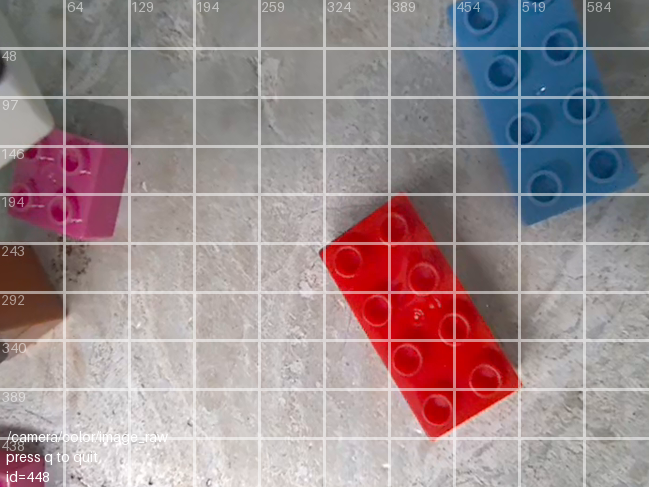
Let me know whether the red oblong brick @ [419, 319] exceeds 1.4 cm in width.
yes
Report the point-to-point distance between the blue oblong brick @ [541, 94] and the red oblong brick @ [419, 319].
~6.7 cm
